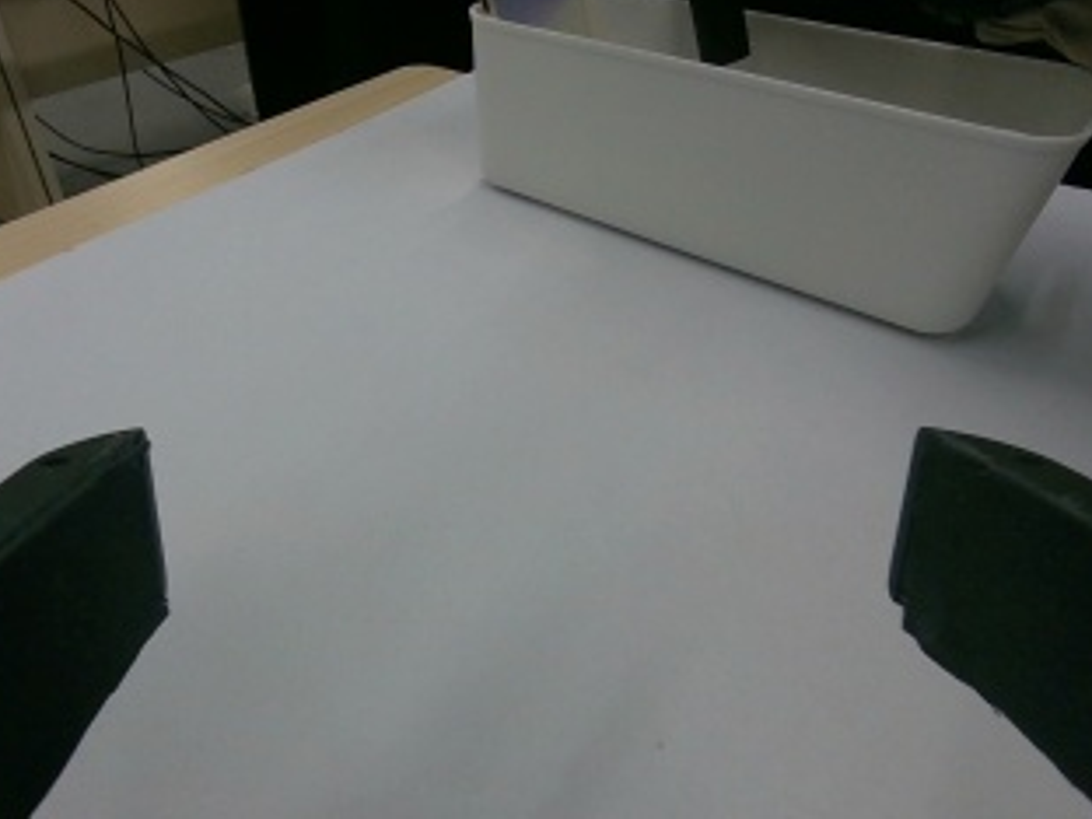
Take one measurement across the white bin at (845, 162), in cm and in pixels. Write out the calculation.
Physical span ≈ 25.7 cm
Opposite edges: (482, 109), (1040, 206)
Span in the image = √((1040 − 482)² + (206 − 109)²) = 566 px
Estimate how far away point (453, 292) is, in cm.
37.0
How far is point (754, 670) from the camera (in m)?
0.22
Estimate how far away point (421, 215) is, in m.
0.43
